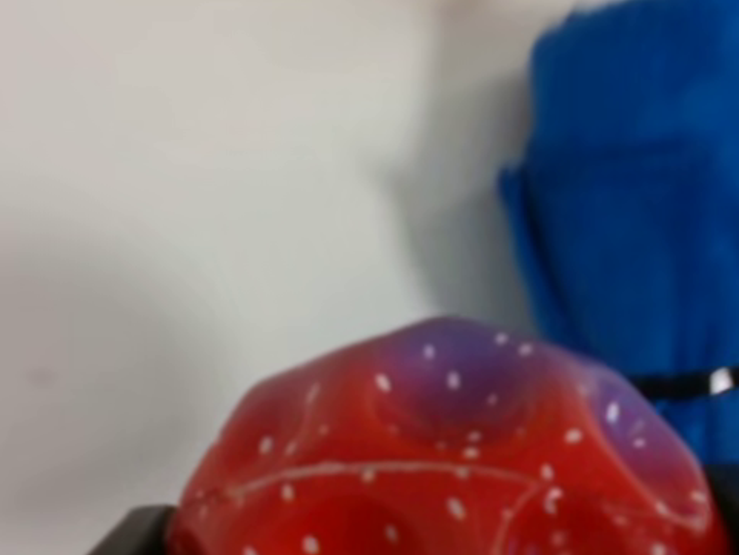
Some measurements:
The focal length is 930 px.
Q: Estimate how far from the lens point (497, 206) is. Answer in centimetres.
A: 21.1
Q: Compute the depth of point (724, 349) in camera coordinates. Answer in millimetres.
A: 170
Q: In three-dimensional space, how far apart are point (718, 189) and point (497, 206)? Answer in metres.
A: 0.061
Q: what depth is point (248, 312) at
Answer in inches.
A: 8.1
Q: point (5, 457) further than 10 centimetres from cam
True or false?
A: True.
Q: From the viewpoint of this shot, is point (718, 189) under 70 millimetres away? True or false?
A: False.
